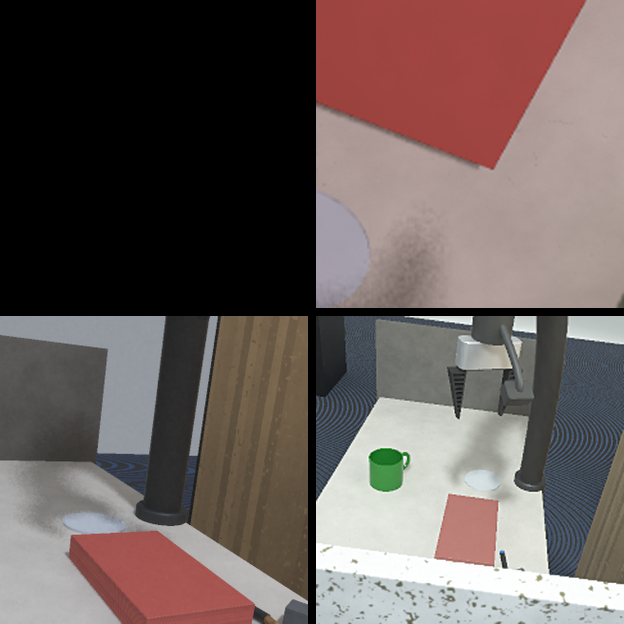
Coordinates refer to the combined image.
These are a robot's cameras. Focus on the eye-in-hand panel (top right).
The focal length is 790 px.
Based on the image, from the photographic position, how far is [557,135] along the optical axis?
46.0 cm

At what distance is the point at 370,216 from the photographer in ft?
1.599

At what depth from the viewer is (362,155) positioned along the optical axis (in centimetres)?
46.5

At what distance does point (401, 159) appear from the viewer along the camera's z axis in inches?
18.39

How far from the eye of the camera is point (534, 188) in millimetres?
478

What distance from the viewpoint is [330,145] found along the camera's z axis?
1.516 feet

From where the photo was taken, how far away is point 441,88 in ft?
1.339

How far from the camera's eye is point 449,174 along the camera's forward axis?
1.551 ft
